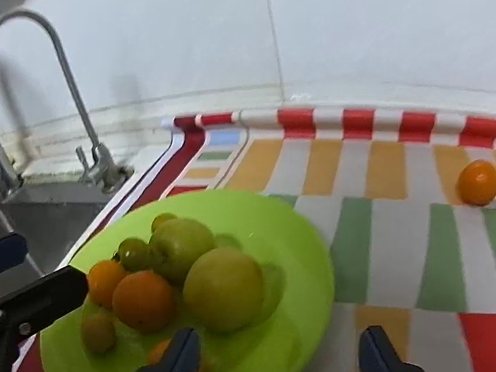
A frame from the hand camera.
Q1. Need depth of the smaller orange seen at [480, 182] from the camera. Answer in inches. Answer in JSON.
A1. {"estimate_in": 10.3}

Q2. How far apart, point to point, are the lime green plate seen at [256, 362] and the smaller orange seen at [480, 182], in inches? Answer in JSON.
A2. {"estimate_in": 8.9}

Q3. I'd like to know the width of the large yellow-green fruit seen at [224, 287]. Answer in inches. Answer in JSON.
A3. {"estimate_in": 1.9}

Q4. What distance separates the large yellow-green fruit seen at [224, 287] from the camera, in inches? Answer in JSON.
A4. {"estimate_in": 7.7}

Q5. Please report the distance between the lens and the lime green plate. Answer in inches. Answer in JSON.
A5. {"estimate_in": 7.6}

